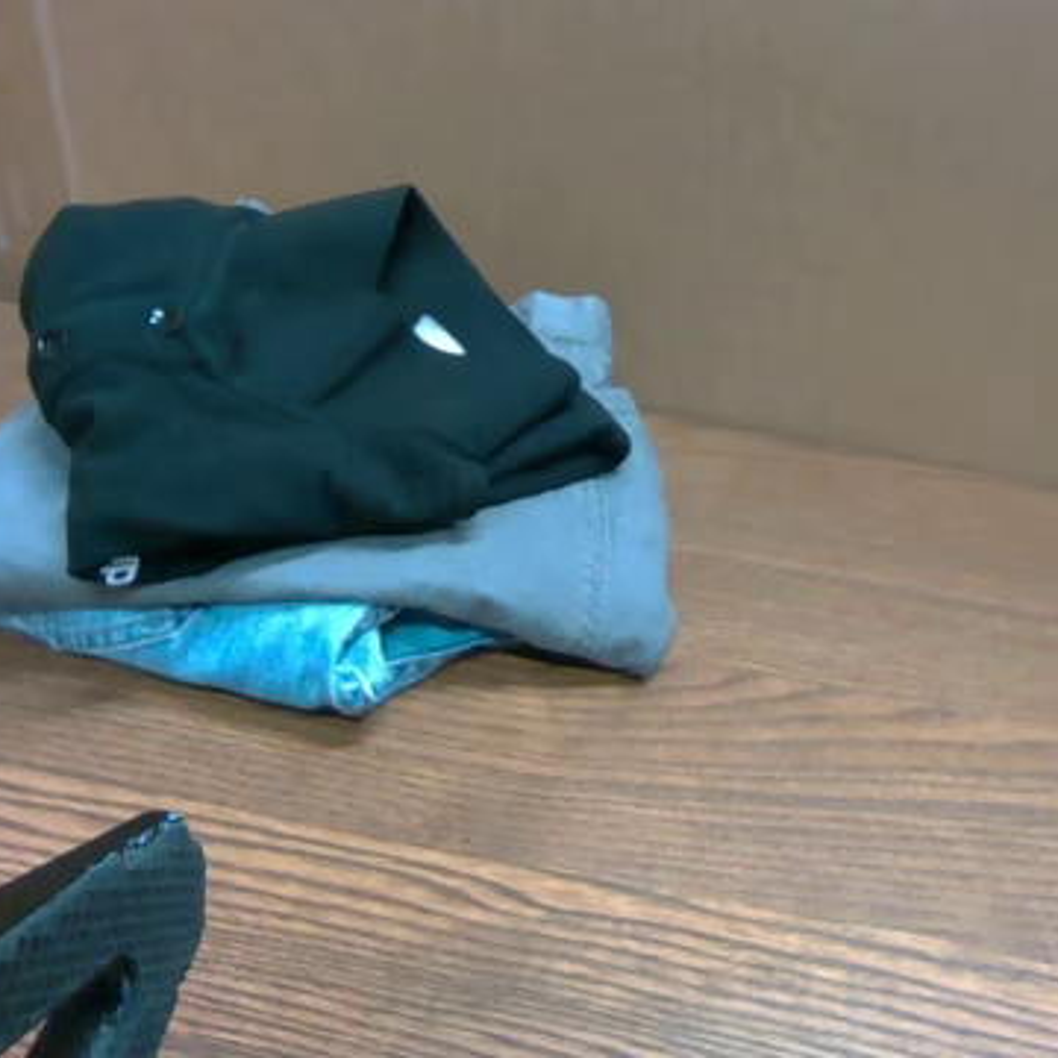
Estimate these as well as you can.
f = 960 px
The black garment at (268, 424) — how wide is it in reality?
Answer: 19.3 cm
